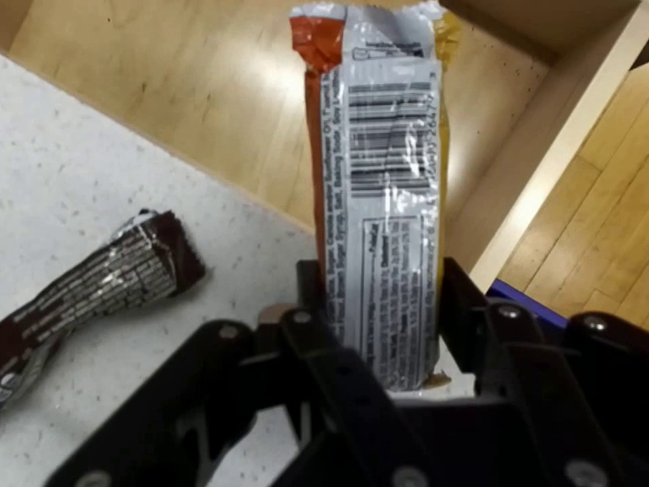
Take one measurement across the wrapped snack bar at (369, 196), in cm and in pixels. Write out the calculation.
Physical size ≈ 3.7 cm
Opposite edges: (313, 201), (443, 191)
Apparent size = √((443 − 313)² + (201 − 191)²) = 130 px
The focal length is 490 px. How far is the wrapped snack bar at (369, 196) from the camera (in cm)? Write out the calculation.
Distance = focal length × physical size / apparent size = 490 × 3.7 / 130 = 13.9 cm
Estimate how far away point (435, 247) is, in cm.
14.3
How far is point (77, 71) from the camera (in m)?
0.359
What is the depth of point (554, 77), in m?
0.308
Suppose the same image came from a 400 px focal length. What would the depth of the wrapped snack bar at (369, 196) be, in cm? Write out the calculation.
Distance = focal length × physical size / apparent size = 400 × 3.7 / 130 = 11.4 cm
